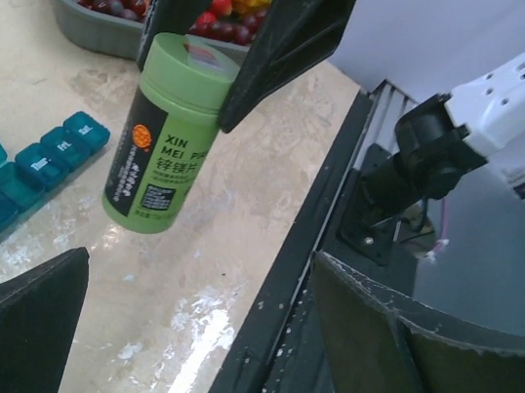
Q: lateral offset of the green pill bottle from the end effector's fingertips.
Answer: left by 0.016 meters
How far in front of the end effector tip, along its axis, is the lid at pixel column 185, row 69?
1. 0.110 meters 2. 0.078 meters 3. 0.056 meters 4. 0.154 meters
Answer: 2.
How far forward of the tool tip is the green pill bottle, along the tool axis?
1. 0.152 meters 2. 0.071 meters
Answer: 2.
How far should you strafe to line up with the lid at pixel column 185, row 69?
Answer: left by 0.006 meters
